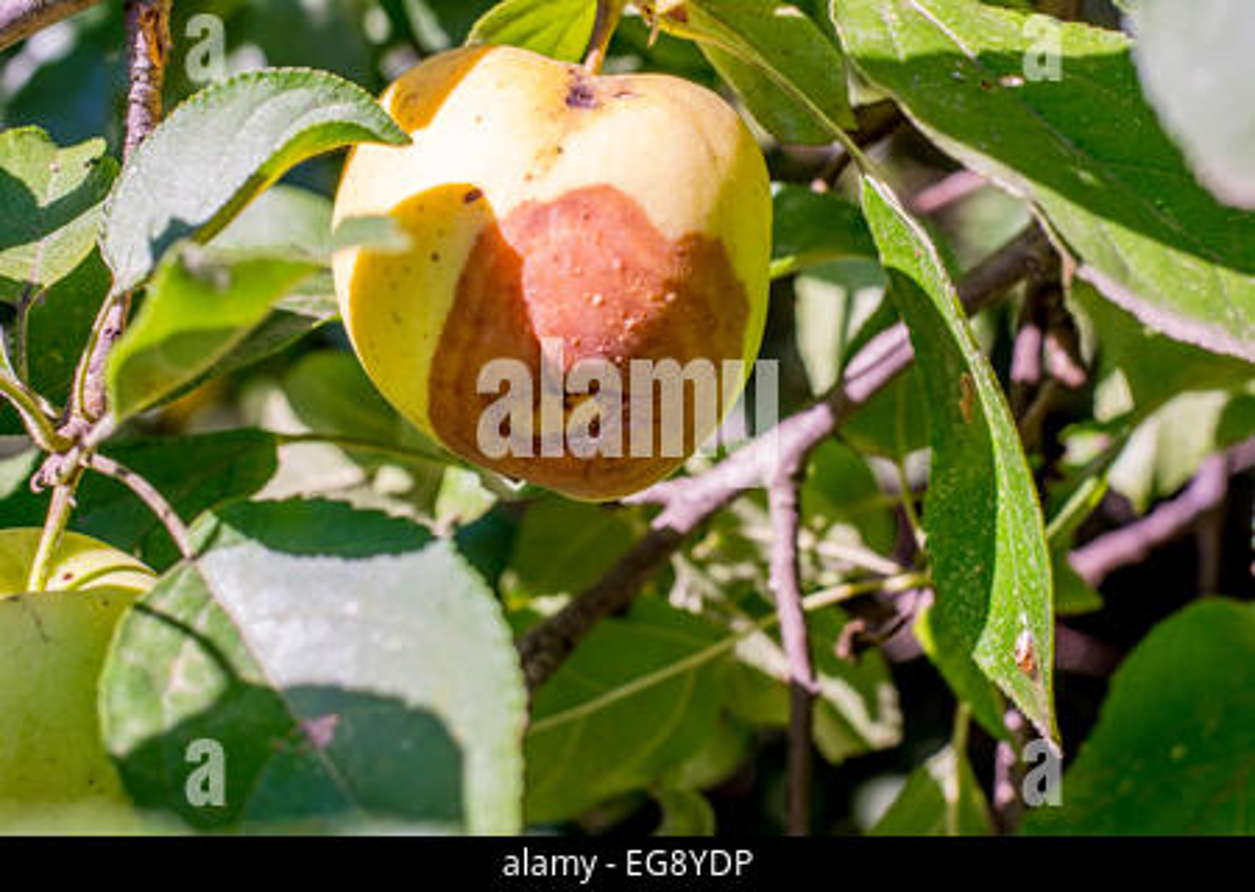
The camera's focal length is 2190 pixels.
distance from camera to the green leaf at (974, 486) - 14.1 inches
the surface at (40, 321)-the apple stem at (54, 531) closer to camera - The apple stem at (54, 531)
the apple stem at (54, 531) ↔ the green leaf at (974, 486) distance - 6.1 inches
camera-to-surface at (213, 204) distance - 13.3 inches
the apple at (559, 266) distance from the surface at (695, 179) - 1.0 inches
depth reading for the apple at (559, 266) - 13.0 inches
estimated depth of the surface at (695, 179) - 13.2 inches
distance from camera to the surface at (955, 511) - 14.2 inches
